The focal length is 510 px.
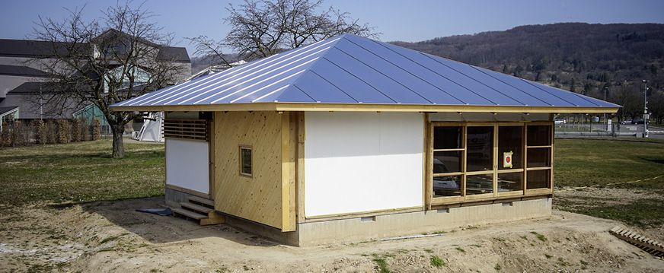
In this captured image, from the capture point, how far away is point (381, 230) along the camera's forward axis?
10297 mm

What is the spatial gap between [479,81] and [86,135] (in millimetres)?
39244

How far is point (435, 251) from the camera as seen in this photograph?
920 cm

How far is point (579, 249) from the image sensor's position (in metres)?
10.7

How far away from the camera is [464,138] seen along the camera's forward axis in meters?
11.2

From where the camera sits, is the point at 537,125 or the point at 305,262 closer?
the point at 305,262

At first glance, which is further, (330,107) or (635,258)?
(635,258)

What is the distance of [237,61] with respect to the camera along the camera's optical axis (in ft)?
111

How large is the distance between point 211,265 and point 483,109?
20.2ft

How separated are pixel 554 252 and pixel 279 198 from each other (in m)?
5.69

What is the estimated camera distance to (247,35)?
3262 centimetres

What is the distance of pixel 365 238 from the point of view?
1011 cm

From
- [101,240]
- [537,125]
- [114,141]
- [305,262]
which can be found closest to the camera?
[305,262]

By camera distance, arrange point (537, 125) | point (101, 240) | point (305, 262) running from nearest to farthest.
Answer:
point (305, 262) < point (101, 240) < point (537, 125)

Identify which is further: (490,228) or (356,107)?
(490,228)

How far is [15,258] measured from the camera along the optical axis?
30.3ft

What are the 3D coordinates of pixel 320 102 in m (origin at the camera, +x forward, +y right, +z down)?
(8.61, -0.18, -0.57)

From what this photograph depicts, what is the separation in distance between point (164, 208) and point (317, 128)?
6.20 meters

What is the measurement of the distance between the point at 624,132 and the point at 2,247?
173 feet

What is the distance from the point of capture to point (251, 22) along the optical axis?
32656mm

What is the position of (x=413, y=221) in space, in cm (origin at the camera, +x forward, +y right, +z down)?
(1070, 170, 178)

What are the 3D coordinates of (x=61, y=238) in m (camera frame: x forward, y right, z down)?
(11.02, -5.80, 2.19)

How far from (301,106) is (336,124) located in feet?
4.84
